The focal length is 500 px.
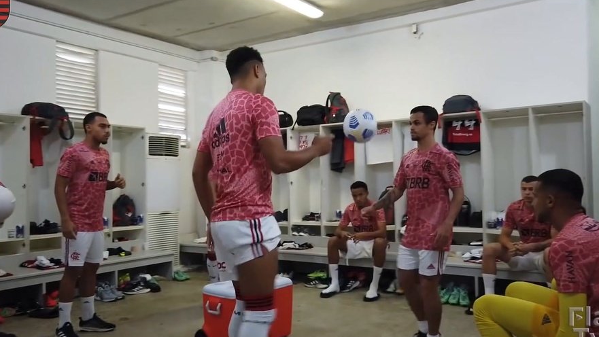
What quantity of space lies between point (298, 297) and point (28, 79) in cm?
378

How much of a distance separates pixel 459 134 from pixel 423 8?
1.59 m

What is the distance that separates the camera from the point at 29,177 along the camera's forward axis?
5.15 meters

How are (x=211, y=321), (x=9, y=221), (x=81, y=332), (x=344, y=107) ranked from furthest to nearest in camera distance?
(x=344, y=107) → (x=9, y=221) → (x=81, y=332) → (x=211, y=321)

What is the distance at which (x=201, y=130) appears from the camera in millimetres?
7366

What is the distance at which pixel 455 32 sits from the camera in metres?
5.71

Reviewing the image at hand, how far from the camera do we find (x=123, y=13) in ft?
19.1

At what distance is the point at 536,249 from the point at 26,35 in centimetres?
561

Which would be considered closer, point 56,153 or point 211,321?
point 211,321

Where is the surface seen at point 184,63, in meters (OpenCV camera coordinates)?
(-1.69, -1.55, 7.32)

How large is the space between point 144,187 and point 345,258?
8.74 ft

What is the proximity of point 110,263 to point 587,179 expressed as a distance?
16.1 ft

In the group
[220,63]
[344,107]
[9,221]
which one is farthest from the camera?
[220,63]

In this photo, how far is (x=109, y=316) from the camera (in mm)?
4454

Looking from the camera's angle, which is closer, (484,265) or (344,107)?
(484,265)

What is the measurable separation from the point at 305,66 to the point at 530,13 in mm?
2862

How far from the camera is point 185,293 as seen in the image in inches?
213

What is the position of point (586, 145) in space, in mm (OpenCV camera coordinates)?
(2709, -215, 4670)

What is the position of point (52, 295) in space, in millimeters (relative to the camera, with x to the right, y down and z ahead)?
(-2404, 1242, 4826)

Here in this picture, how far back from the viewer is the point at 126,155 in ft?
21.0

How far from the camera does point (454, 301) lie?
4.76m

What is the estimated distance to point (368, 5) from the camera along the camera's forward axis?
5741 mm

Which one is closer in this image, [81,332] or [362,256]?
[81,332]
